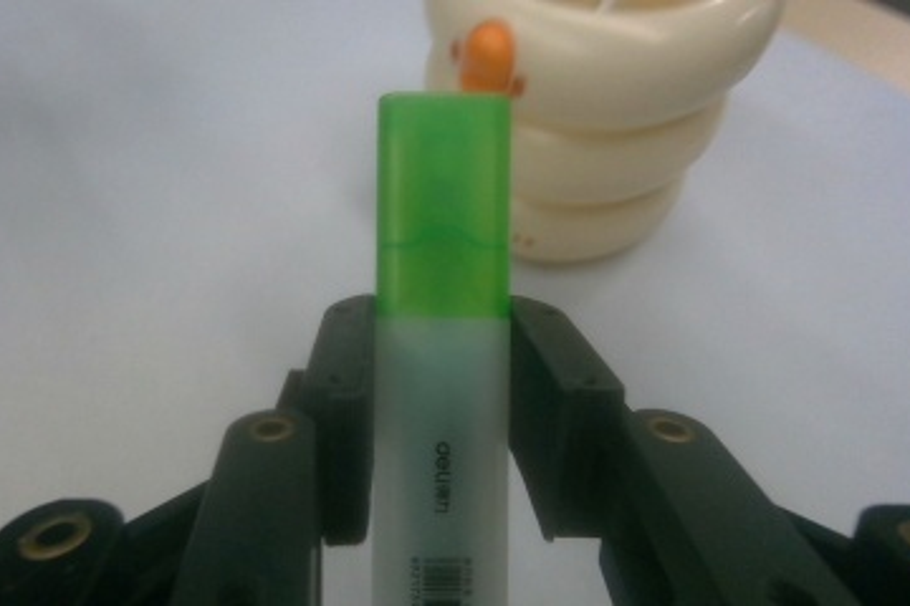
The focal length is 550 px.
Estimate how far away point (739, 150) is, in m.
0.24
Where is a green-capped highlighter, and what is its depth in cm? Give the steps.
Pixel: (446, 132)
Edges: (377, 349), (506, 350)
Apparent size = √((506 - 377)² + (350 - 349)²) = 129 px
Real size ≈ 1.9 cm
Distance = focal length × real size / apparent size = 550 × 1.9 / 129 = 8.1 cm
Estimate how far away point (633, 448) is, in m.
0.06
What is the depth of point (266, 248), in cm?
22.8
